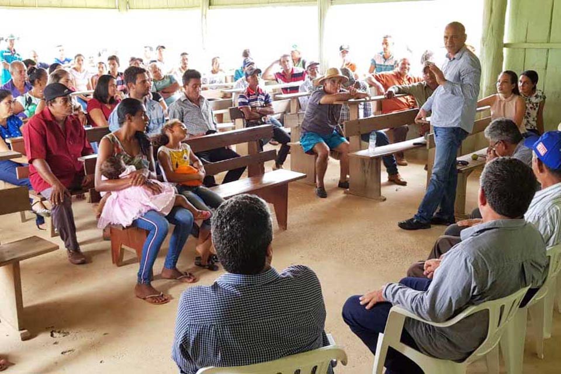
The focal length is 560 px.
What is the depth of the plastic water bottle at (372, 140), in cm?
573.4
